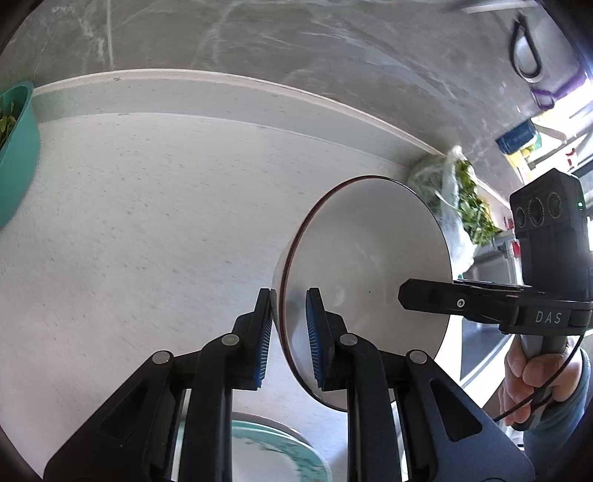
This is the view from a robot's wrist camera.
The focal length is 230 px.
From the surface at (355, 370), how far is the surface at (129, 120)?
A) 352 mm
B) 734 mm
A) 352 mm
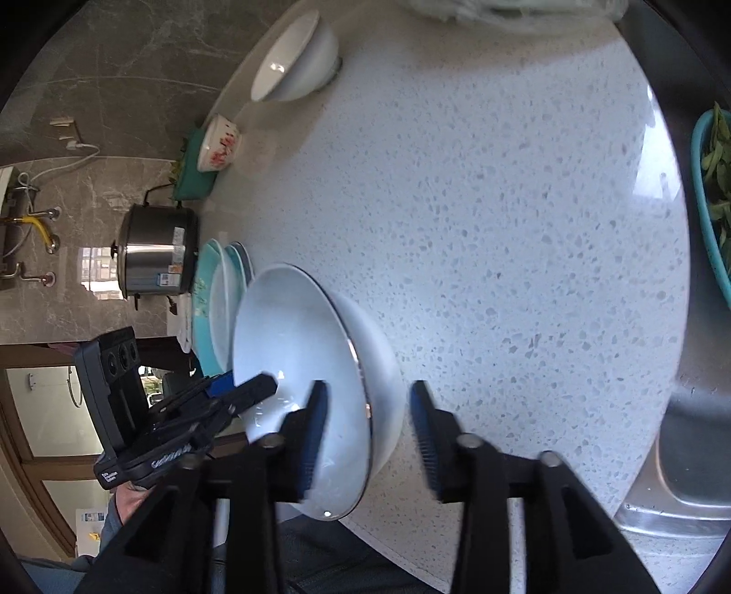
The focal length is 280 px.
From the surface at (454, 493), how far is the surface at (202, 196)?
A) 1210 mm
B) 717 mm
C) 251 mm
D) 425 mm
B) 717 mm
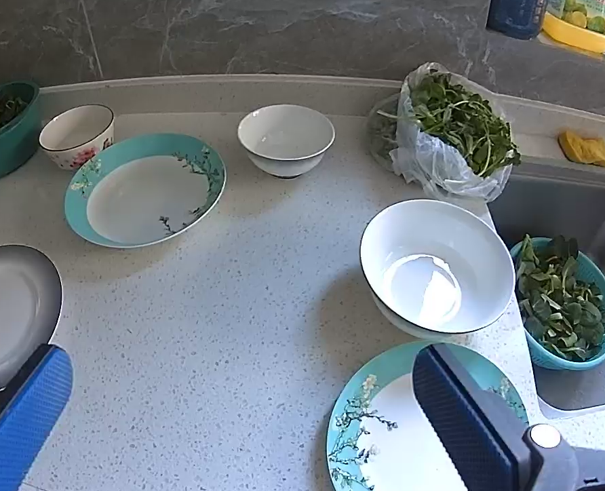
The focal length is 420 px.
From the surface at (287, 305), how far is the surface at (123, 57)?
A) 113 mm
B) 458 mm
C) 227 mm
B) 458 mm
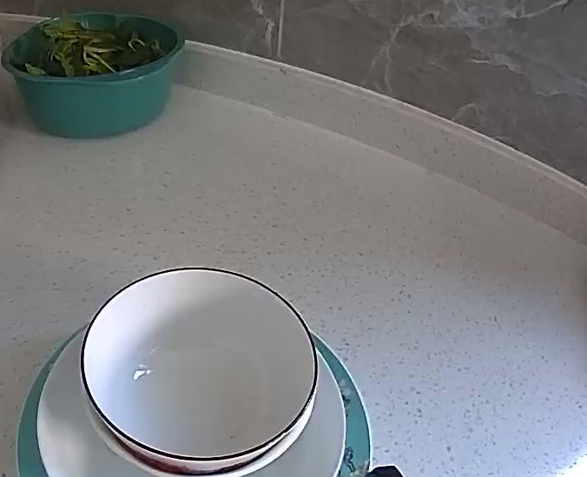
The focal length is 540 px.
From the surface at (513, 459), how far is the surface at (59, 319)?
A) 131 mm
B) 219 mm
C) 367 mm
C) 367 mm
